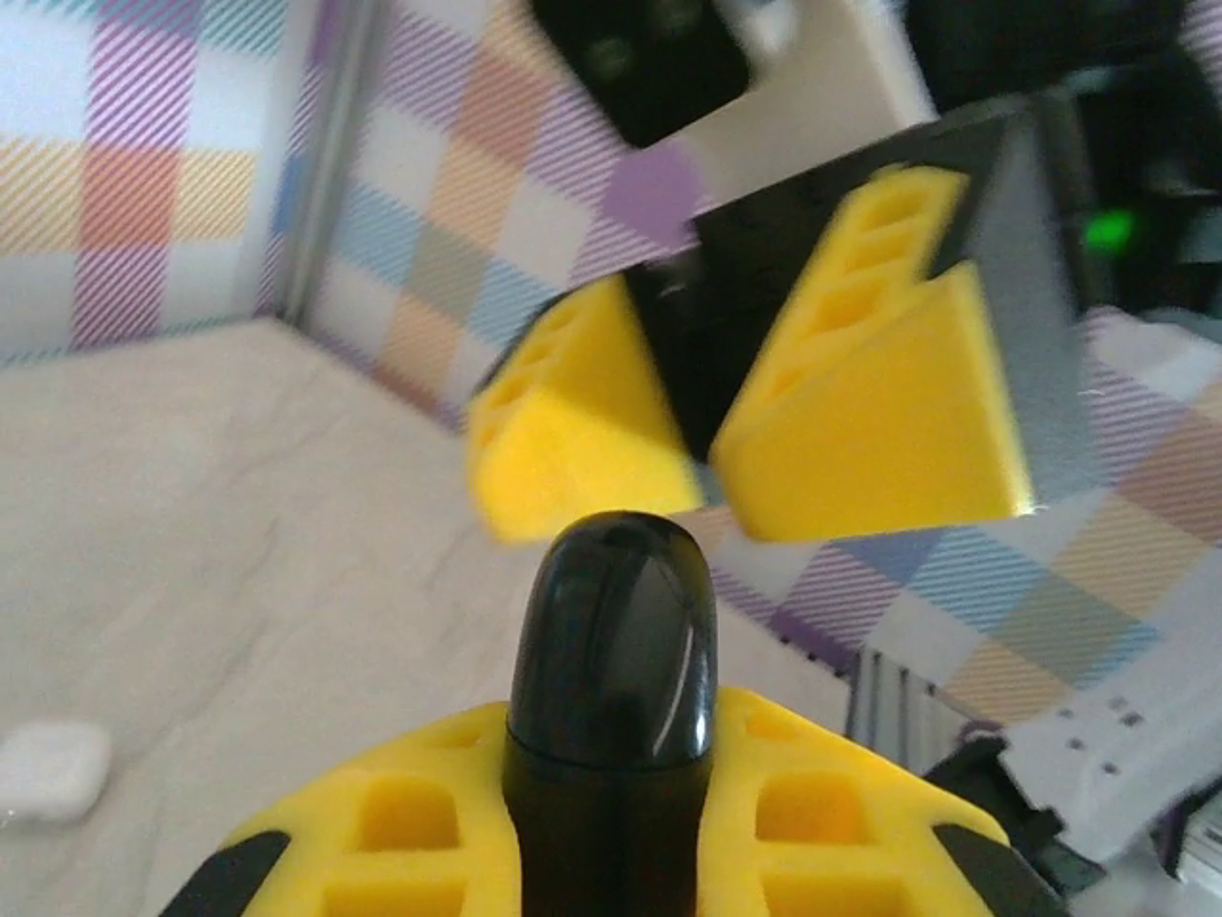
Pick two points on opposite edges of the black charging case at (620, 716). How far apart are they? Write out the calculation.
Real size ≈ 1.9 cm
Edge pixels: (509, 710), (715, 722)
Size in pixels = √((715 − 509)² + (722 − 710)²) = 206 px
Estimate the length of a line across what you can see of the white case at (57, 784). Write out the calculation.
Real size ≈ 4.7 cm
Edge pixels: (57, 719), (57, 824)
Size in pixels = 824 − 719 = 105 px
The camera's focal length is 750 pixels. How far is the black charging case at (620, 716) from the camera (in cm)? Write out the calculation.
Depth = focal length × real size ÷ size in pixels = 750 × 1.9 ÷ 206 = 6.9 cm
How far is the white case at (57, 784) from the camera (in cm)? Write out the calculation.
Depth = focal length × real size ÷ size in pixels = 750 × 4.7 ÷ 105 = 33.6 cm
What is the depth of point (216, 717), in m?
0.409
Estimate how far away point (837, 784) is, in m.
0.068
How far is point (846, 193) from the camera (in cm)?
14.4
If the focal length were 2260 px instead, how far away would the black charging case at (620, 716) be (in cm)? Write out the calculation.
Depth = focal length × real size ÷ size in pixels = 2260 × 1.9 ÷ 206 = 20.8 cm
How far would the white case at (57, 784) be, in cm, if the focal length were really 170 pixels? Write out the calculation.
Depth = focal length × real size ÷ size in pixels = 170 × 4.7 ÷ 105 = 7.6 cm
